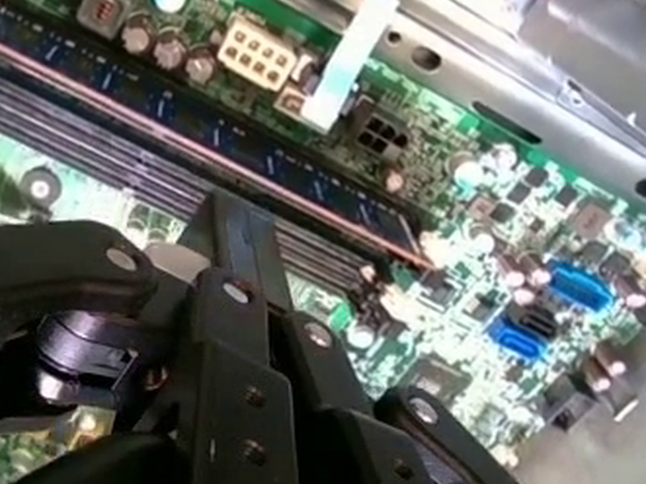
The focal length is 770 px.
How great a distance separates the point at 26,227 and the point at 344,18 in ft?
0.448

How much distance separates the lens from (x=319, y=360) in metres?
0.120

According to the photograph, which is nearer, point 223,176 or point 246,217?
point 246,217

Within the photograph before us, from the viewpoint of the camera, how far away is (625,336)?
0.892ft

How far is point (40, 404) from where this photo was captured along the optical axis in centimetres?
10.2

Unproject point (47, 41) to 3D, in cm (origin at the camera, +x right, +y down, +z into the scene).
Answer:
(-6.7, -4.9, 18.3)

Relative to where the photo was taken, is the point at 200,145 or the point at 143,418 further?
the point at 200,145

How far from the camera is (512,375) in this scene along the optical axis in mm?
275

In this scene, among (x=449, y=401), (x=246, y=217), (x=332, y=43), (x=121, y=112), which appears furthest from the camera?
(x=449, y=401)

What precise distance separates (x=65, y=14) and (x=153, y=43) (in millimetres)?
25

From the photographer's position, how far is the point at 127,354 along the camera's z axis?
4.36 inches

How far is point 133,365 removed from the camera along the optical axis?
112 millimetres

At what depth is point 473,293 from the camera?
0.843 ft

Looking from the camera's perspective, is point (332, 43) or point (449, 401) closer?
point (332, 43)

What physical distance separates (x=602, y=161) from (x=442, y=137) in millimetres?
54

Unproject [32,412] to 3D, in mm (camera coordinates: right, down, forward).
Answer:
(-40, 23, 100)

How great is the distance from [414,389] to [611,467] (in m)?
0.162

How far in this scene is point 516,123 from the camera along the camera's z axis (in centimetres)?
23.8

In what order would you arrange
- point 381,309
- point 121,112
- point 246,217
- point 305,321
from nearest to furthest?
point 305,321, point 246,217, point 121,112, point 381,309

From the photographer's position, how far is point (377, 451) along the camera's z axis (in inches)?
3.65

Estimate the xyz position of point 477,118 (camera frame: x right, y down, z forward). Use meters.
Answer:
(0.043, -0.035, 0.228)

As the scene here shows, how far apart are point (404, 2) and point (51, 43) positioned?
9.9 cm
